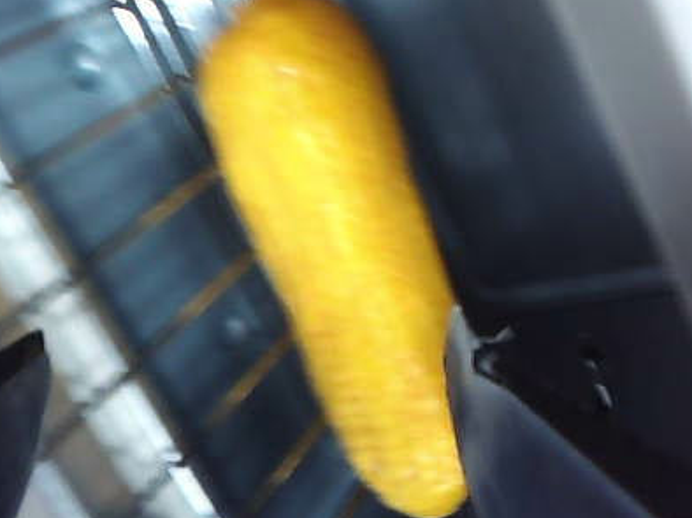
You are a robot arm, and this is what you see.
Query: The yellow corn cob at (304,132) is on the left or the right of the end effector?
Result: right
Query: Quick check: fingertips to the yellow corn cob, along the approach axis, how far? Report lengths in mm.
Result: 58mm
Query: In the wrist camera, up or down from the end effector centerline, how far is the yellow corn cob? Report lengths in mm.
Result: up: 22mm
